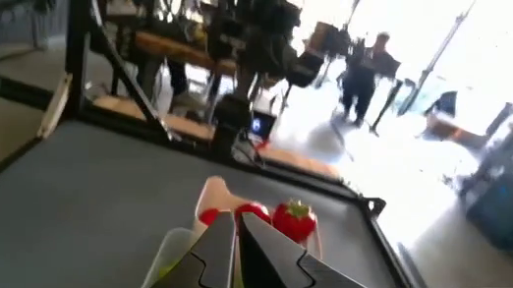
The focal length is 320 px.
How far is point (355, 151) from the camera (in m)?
3.91
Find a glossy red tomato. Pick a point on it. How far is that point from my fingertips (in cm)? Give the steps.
Where the fingertips would meet: pixel (243, 232), depth ≈ 10.9 cm
Glossy red tomato: pixel (294, 215), depth ≈ 51.3 cm
Forward = object depth − fingertip depth = 51.3 − 10.9 = 40.4 cm
Right of the fingertips ≈ 12.0 cm
Down from the fingertips ≈ 4.2 cm
Total distance = √(forward² + right² + down²) = √(40.4² + 12.0² + 4.2²) = 42.4 cm
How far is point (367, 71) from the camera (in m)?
4.28
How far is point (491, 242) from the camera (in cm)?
297.8
